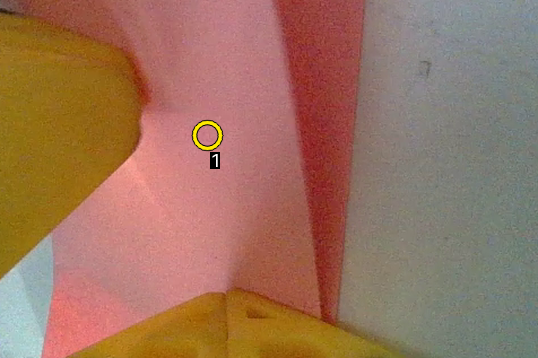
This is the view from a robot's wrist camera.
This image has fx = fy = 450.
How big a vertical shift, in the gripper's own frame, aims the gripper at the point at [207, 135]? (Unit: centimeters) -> 4.2 up
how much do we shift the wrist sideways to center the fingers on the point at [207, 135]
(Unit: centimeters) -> 0.4 to the left
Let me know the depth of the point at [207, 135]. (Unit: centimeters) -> 7.3
